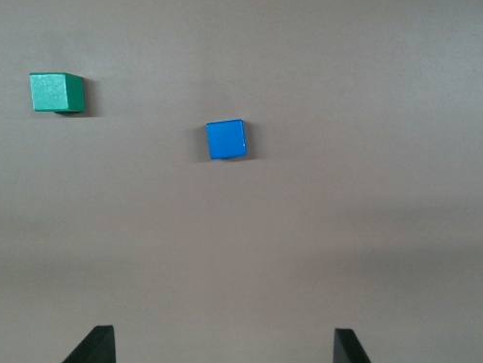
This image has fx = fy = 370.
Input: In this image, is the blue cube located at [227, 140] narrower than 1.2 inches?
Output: No.
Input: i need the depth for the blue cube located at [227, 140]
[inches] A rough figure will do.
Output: 20 inches.
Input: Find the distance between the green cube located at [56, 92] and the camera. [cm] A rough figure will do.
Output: 49 centimetres.
